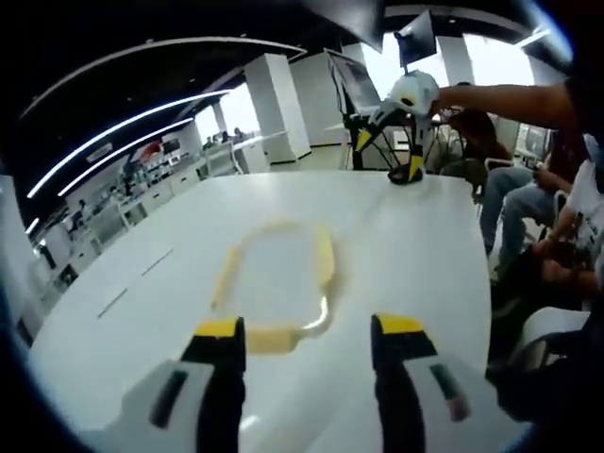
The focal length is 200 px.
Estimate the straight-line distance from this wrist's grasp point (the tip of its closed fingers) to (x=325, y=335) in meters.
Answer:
0.08

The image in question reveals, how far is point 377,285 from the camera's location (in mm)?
210

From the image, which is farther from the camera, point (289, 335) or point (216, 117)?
point (216, 117)

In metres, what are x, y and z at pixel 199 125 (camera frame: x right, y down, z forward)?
(-3.635, -3.455, 5.458)

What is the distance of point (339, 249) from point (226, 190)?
57.6 cm

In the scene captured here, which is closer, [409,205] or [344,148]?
[409,205]

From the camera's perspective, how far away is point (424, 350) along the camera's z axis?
0.199ft

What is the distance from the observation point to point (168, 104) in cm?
341.3

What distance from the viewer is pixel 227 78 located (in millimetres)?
3830

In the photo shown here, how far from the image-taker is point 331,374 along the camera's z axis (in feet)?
0.45

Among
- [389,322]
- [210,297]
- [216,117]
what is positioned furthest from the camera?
[216,117]

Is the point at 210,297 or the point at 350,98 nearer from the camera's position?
the point at 210,297

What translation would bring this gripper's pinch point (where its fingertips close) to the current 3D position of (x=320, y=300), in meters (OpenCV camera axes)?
(0.019, 0.033, 0.087)

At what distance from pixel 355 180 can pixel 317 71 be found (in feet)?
15.52

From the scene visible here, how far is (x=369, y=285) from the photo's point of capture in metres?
0.21

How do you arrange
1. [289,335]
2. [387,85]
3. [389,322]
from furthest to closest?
1. [387,85]
2. [289,335]
3. [389,322]

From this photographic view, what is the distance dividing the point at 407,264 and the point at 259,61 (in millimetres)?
4727

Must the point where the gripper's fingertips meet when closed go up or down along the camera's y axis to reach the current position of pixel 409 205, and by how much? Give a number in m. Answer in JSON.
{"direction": "up", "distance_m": 0.089}

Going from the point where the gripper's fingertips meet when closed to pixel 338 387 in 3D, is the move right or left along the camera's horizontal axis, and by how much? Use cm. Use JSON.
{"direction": "right", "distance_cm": 3.0}

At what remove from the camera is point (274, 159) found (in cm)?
427.1

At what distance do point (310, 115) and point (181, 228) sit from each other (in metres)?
4.76

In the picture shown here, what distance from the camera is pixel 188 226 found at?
0.49 meters

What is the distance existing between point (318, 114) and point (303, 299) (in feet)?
16.15

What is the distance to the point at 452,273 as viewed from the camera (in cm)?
18.7

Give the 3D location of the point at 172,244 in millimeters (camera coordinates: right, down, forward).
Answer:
(-342, 48, 424)

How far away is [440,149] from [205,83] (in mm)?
5189

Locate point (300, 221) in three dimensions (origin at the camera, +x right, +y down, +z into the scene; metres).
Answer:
(-0.010, -0.009, 0.372)
